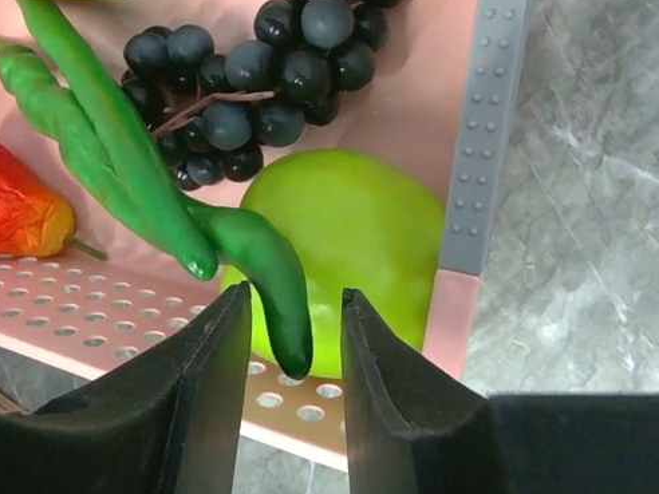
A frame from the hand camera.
d(the surface at (296, 70), the lime-green fruit seen at (367, 222)) - 2in
d(the green pod seen at (260, 263), the surface at (150, 305)) - 4in
d(the surface at (314, 201), the surface at (590, 253)) - 4in
d(the surface at (460, 225), the surface at (564, 111)) - 4in
distance camera to the lime-green fruit seen at (367, 222) - 7in
z offset the surface at (20, 331) from the green pod seen at (260, 263) - 2in
extra camera distance the surface at (590, 253) compared to the surface at (460, 225) - 3in
nearest pick (the surface at (150, 305), the surface at (314, 201)) - the surface at (314, 201)
